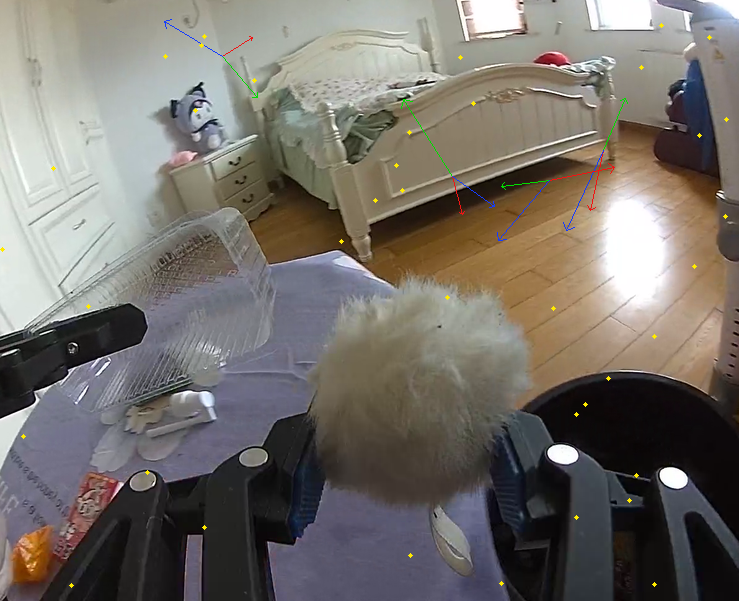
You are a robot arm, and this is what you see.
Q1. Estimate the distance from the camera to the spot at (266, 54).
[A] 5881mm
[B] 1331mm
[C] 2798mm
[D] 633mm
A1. [C] 2798mm

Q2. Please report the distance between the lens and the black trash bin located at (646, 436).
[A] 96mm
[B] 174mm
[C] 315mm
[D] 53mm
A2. [C] 315mm

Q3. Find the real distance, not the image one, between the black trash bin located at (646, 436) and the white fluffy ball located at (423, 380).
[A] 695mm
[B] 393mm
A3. [B] 393mm

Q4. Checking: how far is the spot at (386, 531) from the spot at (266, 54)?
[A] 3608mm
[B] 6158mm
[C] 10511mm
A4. [A] 3608mm

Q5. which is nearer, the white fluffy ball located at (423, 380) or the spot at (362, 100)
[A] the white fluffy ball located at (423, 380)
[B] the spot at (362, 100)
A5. [A] the white fluffy ball located at (423, 380)

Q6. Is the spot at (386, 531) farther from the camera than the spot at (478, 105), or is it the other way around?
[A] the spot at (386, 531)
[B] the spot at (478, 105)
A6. [B] the spot at (478, 105)

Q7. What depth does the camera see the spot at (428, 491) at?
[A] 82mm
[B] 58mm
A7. [A] 82mm

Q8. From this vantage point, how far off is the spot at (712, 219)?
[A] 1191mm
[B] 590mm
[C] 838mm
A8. [A] 1191mm

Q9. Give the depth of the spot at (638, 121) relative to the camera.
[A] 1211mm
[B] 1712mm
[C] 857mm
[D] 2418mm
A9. [D] 2418mm

